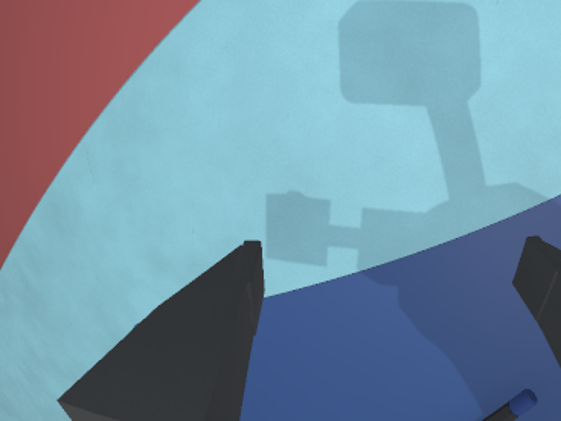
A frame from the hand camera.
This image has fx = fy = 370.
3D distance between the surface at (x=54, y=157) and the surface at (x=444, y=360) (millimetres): 1427
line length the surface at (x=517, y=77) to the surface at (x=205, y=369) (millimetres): 127
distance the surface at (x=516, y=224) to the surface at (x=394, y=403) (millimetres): 108
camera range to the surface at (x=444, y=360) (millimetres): 149
